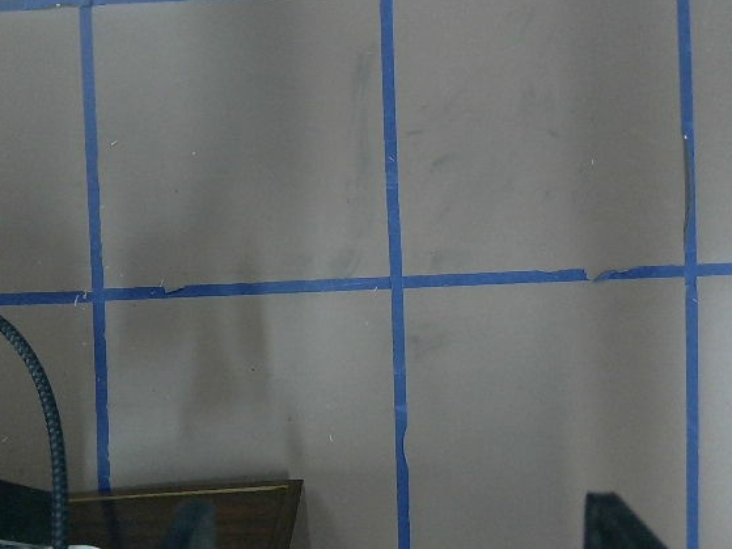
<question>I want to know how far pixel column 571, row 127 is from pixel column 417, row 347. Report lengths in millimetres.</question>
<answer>212 mm</answer>
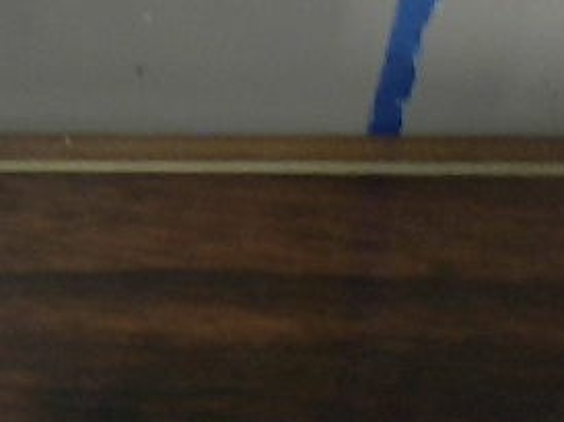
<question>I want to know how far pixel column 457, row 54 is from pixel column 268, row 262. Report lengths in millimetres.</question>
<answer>73 mm</answer>
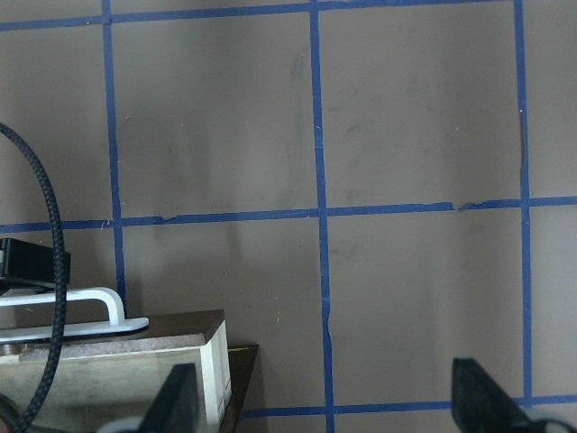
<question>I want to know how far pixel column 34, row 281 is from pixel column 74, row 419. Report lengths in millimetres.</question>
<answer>129 mm</answer>
